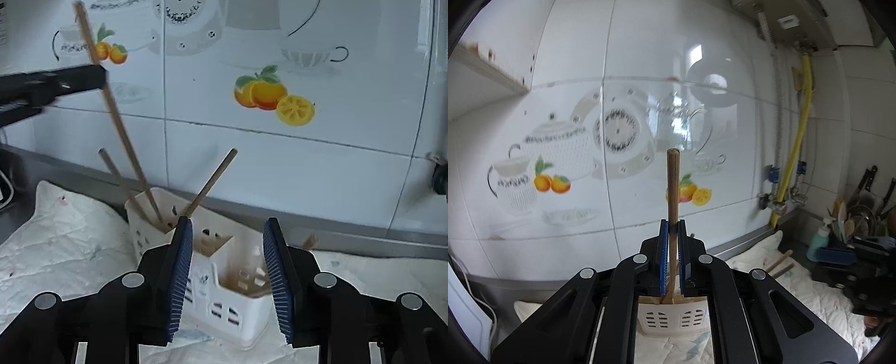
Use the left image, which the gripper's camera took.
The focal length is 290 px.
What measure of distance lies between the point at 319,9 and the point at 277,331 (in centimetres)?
39.5

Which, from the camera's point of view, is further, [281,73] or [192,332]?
[192,332]

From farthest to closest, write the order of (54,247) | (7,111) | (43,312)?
(54,247) > (7,111) > (43,312)

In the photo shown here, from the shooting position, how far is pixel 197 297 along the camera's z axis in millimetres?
321

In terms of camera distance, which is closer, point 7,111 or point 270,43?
point 7,111

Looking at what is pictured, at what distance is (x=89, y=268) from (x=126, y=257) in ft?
0.214

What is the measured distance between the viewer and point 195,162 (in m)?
0.413

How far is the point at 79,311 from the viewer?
0.071m

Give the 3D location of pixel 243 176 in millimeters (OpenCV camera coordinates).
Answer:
(26, -7, 398)

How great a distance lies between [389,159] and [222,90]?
226 mm

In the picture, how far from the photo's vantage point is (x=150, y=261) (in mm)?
100

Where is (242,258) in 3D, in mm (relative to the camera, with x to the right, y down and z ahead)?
(22, 88, 329)

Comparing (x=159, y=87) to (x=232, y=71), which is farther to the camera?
(x=159, y=87)

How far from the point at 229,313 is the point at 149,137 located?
0.873ft

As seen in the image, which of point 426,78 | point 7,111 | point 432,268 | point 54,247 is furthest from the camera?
point 54,247

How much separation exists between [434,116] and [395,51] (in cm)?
9.2

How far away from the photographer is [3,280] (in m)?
0.364

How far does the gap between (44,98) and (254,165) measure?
0.287m

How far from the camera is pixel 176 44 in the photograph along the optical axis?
1.125ft

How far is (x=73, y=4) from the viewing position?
35.9cm

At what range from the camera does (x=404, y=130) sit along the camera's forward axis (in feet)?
0.975

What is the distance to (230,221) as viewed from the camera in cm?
33.0

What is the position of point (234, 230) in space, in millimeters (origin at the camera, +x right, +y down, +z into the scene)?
(11, 55, 330)
